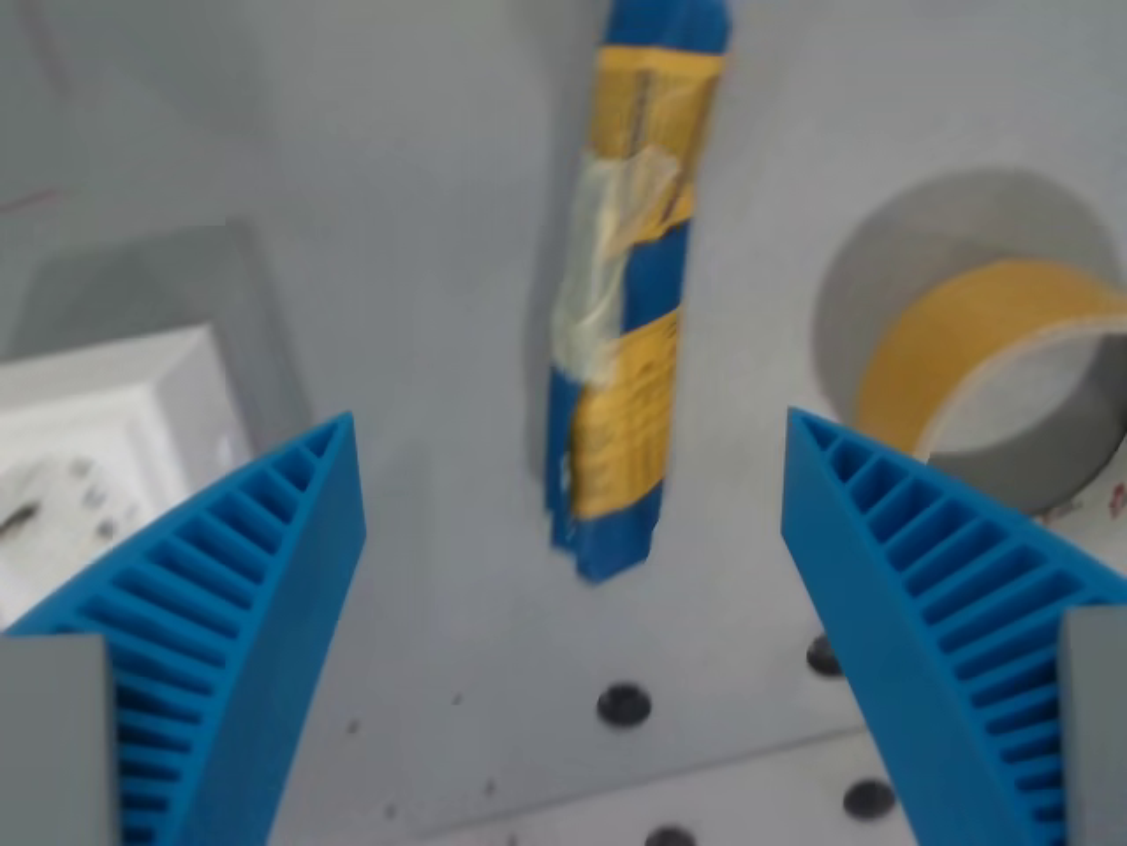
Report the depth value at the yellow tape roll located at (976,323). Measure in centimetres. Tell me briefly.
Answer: Close to 27.2 cm.
